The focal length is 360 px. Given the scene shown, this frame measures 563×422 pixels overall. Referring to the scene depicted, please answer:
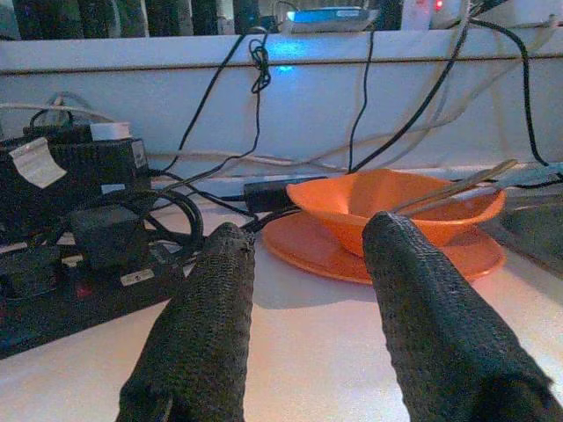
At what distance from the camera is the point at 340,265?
327 mm

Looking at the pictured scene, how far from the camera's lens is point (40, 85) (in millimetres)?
504

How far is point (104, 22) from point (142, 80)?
10.5 cm

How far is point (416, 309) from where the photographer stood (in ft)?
0.224

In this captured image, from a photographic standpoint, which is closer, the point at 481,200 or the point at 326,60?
the point at 481,200

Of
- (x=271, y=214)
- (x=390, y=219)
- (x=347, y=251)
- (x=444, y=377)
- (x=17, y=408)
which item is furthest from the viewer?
(x=271, y=214)

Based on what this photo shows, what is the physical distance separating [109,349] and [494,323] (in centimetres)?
24.9

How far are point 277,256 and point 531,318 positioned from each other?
218mm

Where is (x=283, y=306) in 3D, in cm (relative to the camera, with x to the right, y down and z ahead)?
(0.1, 7.5, 28.6)

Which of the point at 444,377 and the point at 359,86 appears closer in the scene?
the point at 444,377

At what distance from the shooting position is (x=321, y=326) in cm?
26.1

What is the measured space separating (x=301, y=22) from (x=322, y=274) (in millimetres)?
326

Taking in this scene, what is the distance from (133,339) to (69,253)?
9.5 centimetres

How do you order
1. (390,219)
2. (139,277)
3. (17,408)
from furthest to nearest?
(139,277) > (17,408) > (390,219)

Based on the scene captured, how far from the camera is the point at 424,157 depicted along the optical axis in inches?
22.36

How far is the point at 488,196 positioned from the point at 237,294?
0.331 m

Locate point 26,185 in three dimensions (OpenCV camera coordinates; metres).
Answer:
(-0.281, -0.031, 0.390)

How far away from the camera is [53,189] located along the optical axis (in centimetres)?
41.1

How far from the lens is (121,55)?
48.2 cm

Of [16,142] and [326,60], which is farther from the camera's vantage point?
[326,60]

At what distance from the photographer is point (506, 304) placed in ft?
0.918

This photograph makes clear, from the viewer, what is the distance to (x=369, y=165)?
56.7 cm

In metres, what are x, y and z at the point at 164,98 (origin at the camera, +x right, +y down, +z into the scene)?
(-0.169, -0.165, 0.510)
